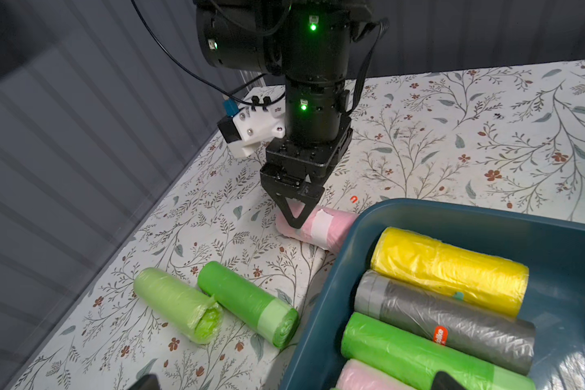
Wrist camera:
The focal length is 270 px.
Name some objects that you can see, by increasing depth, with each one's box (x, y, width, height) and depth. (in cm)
1. gray plastic bag roll: [354, 270, 181, 105]; 22.2 cm
2. yellow plastic bag roll: [371, 227, 158, 91]; 24.3 cm
3. green plastic bag roll: [197, 261, 102, 88]; 29.9 cm
4. green plastic bag roll: [134, 267, 89, 77]; 32.3 cm

